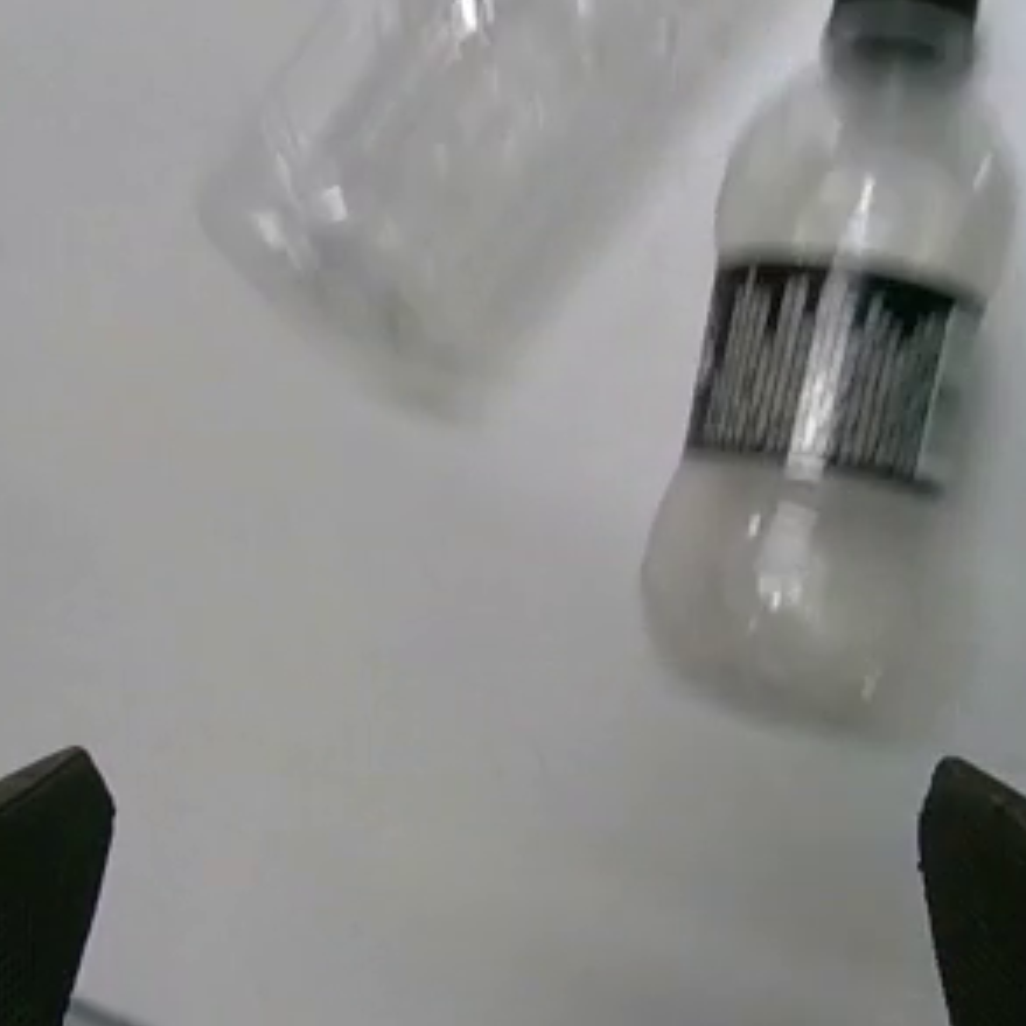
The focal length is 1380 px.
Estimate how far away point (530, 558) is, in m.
0.342
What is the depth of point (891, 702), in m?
0.322
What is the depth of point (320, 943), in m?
0.372
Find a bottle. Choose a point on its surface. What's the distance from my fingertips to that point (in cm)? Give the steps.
Where the fingertips would meet: at (510, 780), depth ≈ 14.9 cm
Bottle: at (866, 187), depth ≈ 26.2 cm
Ahead = object depth − fingertip depth = 26.2 − 14.9 = 11.3 cm
Right of the fingertips ≈ 6.3 cm
Down from the fingertips ≈ -10.1 cm
Total distance = √(ahead² + right² + down²) = √(11.3² + 6.3² + (-10.1)²) = 16.4 cm
